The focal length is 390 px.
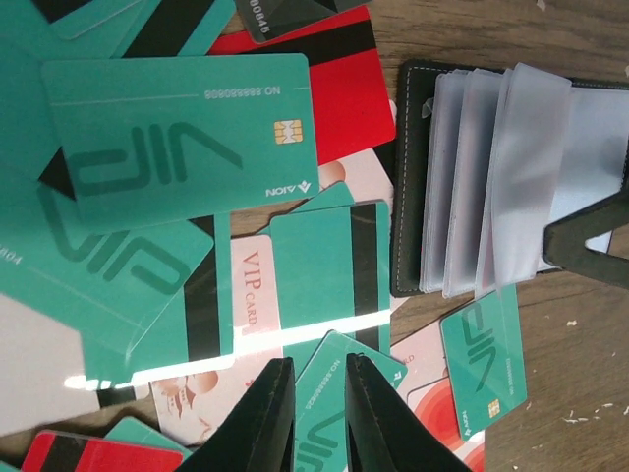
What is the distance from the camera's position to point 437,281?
6.96 inches

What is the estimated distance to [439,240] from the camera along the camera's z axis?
0.17 metres

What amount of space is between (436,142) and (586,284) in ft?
0.52

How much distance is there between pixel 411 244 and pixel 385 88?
69 mm

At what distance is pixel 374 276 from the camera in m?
0.18

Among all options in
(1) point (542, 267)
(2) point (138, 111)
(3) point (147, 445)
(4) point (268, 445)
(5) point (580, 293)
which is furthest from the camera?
(5) point (580, 293)

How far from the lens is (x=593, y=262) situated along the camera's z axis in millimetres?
142

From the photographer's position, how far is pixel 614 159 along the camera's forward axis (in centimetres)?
21.1

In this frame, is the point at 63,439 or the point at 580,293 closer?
the point at 63,439

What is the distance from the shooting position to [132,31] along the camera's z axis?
121 millimetres

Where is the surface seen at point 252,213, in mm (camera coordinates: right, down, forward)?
(-26, -10, 150)

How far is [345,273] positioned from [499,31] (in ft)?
0.43

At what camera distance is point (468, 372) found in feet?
0.71

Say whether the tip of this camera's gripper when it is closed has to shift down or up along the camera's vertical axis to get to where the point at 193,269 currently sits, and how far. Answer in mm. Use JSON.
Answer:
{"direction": "up", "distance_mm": 23}

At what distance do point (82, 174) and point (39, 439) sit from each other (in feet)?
0.32

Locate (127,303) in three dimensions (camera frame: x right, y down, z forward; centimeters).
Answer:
(-7.0, 2.3, 14.0)

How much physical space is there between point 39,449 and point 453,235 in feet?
0.59

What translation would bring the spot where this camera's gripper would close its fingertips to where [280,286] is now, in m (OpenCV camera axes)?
(-0.016, -0.015, 0.066)

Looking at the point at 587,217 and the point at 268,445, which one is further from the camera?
the point at 587,217

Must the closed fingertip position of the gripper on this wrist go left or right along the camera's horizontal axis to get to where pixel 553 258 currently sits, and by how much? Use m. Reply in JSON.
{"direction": "right", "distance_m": 0.088}

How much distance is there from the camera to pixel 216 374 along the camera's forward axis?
0.16m

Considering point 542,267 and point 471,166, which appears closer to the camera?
point 471,166

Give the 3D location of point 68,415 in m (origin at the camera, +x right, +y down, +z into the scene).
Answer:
(-0.093, 0.065, 0.141)

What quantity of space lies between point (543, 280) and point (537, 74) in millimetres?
125

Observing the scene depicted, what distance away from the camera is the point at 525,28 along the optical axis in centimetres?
18.1

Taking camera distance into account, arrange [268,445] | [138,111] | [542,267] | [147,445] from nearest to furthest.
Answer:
[268,445]
[138,111]
[147,445]
[542,267]

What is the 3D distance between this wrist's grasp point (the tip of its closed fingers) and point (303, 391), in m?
0.09
